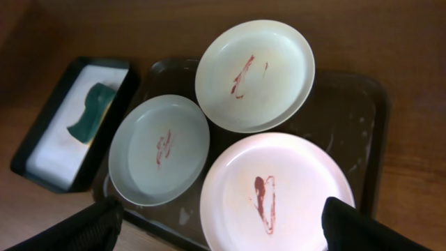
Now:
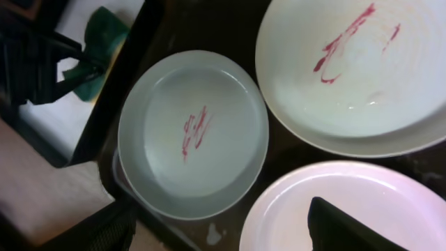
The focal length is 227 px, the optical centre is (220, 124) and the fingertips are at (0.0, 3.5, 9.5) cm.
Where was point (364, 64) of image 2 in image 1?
[256, 84]
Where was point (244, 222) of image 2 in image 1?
[202, 190]
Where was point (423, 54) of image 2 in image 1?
[281, 73]
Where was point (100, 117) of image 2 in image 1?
[94, 153]
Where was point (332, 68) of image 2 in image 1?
[240, 90]
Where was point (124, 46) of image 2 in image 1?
[113, 101]
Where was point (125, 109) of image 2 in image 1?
[114, 140]
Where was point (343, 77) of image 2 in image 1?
[247, 93]
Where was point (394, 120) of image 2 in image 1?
[277, 109]
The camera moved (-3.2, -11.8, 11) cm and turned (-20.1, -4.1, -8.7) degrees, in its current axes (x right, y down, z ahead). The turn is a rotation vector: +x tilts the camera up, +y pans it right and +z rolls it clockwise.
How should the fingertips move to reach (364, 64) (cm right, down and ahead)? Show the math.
Same point in image 1: (256, 84)
Lens distortion: small
With the camera's turn undone = (256, 84) rotated by (20.1, 4.1, 8.7) degrees = (292, 0)
Parallax in x = 292 - 364 = -72 px
Pixels from centre = 292 - 220 = 72 px
Depth = (focal length * move right - pixels from centre * move ahead) / parallax = (227 * (-3.2) - 72 * 11) / (-72) = (-726.4 - 792) / (-72) = -1518.4 / (-72) = 21.1 cm
Right of the camera ~ 13.5 cm
Down from the camera ~ -5.7 cm
From the fingertips = (right, down, depth) - fingertips = (13.5, -5.7, 21.1) - (0.0, 3.5, 9.5) = (13.5, -9.2, 11.6) cm
Between the fingers? no
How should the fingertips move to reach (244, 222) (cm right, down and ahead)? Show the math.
Same point in image 1: (202, 190)
Lens distortion: small
With the camera's turn undone = (202, 190) rotated by (20.1, 4.1, 8.7) degrees = (215, 107)
Parallax in y = 107 - 222 = -115 px
Pixels from centre = 107 - 124 = -17 px
Depth = (focal length * move down - pixels from centre * move ahead) / parallax = (227 * (-11.8) - (-17) * 11) / (-115) = (-2678.6 - (-187)) / (-115) = -2491.6 / (-115) = 21.7 cm
Right of the camera = (x - centre x) * depth / focal length = (244 - 220) * 21.7 / 227 = 2.3 cm
Down from the camera = (y - centre y) * depth / focal length = (222 - 124) * 21.7 / 227 = 9.4 cm
From the fingertips = (right, down, depth) - fingertips = (2.3, 9.4, 21.7) - (0.0, 3.5, 9.5) = (2.3, 5.9, 12.2) cm
Between the fingers? no
